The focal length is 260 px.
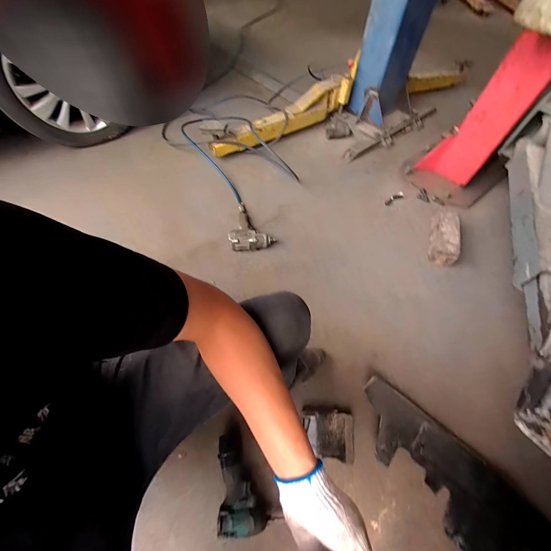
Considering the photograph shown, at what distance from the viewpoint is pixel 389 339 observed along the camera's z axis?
87.7 centimetres

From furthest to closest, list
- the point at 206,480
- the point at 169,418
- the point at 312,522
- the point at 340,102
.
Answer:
the point at 340,102 → the point at 206,480 → the point at 169,418 → the point at 312,522

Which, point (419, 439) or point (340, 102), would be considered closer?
point (419, 439)

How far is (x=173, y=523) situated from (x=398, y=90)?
6.682 ft

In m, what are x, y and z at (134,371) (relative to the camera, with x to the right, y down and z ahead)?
(-0.215, 0.147, 0.399)

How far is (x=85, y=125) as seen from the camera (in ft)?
4.43

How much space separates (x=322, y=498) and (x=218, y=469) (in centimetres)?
51.8

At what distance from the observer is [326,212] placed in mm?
1164

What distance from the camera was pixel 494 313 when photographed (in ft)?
3.21

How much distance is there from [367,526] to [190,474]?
45.6cm

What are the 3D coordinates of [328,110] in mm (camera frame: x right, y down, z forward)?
(306, -948, 1506)

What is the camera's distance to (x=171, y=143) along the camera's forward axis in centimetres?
144.0

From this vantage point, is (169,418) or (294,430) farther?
(169,418)

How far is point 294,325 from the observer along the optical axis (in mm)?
394

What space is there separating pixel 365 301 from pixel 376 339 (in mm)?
138

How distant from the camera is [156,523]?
0.63 meters

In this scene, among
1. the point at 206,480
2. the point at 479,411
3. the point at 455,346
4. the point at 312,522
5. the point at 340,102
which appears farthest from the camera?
the point at 340,102

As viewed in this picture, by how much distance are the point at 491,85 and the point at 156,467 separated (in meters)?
1.56

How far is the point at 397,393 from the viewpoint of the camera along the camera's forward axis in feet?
2.55

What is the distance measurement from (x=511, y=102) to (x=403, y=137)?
0.54 m

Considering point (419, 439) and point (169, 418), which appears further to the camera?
point (419, 439)

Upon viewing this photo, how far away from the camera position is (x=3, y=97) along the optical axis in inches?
44.92

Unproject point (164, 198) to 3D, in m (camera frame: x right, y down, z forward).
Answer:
(-0.599, -0.413, 1.418)
